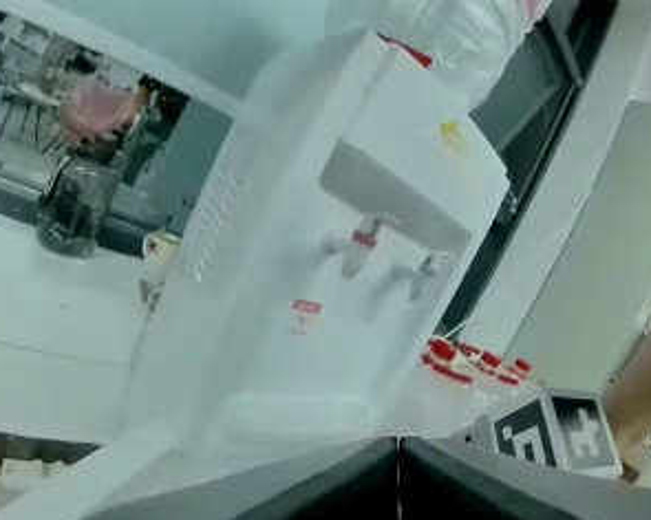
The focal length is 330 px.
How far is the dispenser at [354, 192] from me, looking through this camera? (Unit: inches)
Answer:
14.2
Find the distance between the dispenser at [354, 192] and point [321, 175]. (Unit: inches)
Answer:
1.7
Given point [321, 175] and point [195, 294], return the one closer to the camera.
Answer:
point [321, 175]
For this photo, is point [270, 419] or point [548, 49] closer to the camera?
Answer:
point [270, 419]
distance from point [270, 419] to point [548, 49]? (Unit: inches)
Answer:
77.9
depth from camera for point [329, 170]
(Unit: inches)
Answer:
13.2
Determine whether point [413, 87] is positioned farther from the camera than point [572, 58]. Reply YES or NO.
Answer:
NO
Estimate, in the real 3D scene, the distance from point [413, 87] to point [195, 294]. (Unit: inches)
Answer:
13.7
